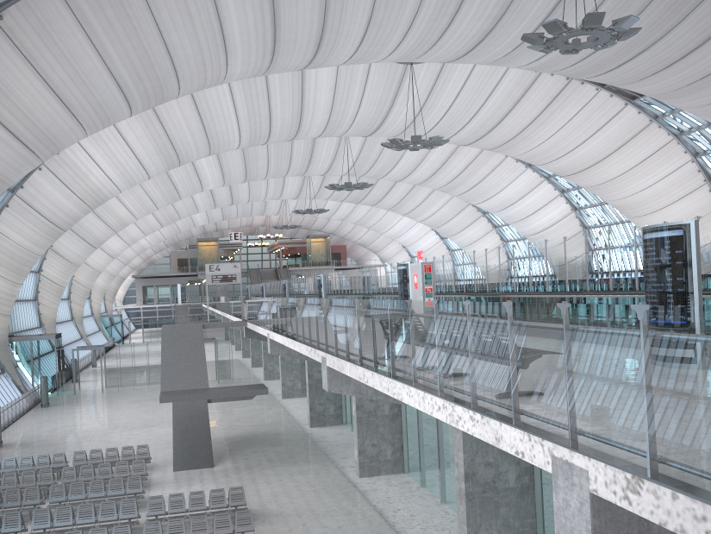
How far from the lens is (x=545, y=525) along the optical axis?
15.5 meters

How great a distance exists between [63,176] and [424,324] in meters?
39.7

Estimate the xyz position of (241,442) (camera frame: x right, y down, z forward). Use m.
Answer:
(-4.75, 7.31, 31.96)

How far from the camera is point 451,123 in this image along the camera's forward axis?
2034 inches

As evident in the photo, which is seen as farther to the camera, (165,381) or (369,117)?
(369,117)

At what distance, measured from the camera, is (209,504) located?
2073 cm

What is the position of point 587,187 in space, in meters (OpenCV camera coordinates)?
(17.86, -6.10, 58.47)

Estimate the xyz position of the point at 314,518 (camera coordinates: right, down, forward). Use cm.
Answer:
(-110, 683, 2067)

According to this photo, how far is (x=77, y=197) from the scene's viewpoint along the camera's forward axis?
151 ft

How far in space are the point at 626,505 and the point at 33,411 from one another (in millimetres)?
44769

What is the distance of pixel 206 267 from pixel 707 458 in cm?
3133

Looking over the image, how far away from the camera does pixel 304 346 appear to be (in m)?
17.6

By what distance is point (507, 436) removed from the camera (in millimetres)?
6597

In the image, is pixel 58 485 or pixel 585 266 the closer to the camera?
pixel 585 266

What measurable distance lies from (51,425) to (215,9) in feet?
75.4

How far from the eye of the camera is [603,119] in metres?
50.2

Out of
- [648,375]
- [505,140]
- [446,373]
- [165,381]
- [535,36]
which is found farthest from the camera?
[505,140]

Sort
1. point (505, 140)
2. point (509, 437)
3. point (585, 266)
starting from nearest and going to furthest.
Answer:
point (509, 437)
point (585, 266)
point (505, 140)

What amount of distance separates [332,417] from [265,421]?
361 cm

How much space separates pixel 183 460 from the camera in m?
27.9

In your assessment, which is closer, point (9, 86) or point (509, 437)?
point (509, 437)

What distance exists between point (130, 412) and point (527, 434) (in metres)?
38.7

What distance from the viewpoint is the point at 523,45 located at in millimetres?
34974
